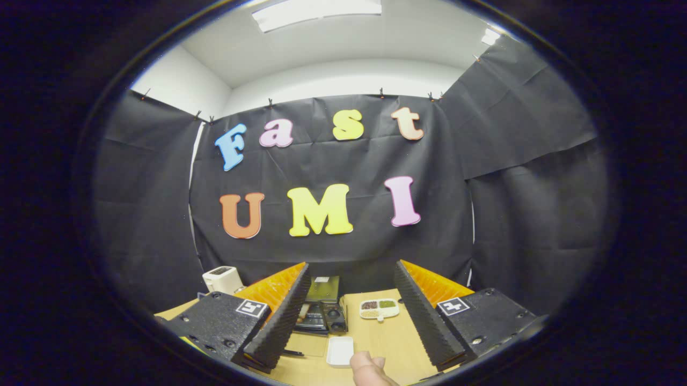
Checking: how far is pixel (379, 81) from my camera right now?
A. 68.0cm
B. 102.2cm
B
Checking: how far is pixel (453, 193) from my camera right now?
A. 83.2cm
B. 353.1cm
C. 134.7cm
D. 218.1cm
A
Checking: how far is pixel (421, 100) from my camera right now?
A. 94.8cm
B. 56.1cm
A
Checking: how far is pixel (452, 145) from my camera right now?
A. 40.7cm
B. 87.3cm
B
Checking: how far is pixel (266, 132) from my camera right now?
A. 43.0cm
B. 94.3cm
B
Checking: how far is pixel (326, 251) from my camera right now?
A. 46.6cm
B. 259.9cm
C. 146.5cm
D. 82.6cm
D
